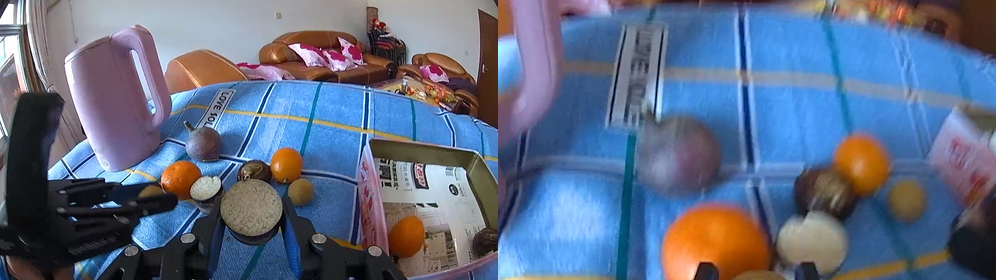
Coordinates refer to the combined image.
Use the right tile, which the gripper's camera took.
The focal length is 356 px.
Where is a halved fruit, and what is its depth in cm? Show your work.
Pixel: (812, 243)
Edges: (778, 232), (847, 250)
Span in the image = sqrt((847 - 778)**2 + (250 - 232)**2) = 71 px
Real span ~ 3.3 cm
Depth = focal length * real span / span in the image = 356 * 3.3 / 71 = 16.5 cm
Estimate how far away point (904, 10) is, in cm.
184.9
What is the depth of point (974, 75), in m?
0.326
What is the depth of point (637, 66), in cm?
23.6
